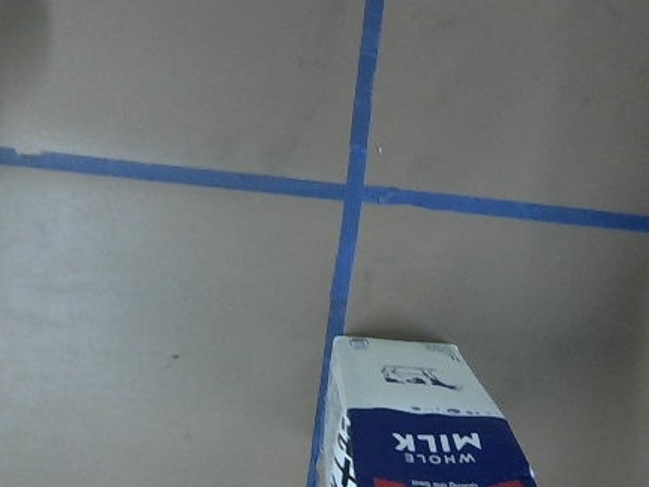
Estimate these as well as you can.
For this image, determine the depth of the point at 177,279. (in millimetres) Return JSON. Answer: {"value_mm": 409}
Depth reading at the point at 98,280, in millimetres? Return JSON. Answer: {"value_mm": 409}
Checking: how far is the point at 147,132 from my camera right now, in millimetres? Return JSON. Answer: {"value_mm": 394}
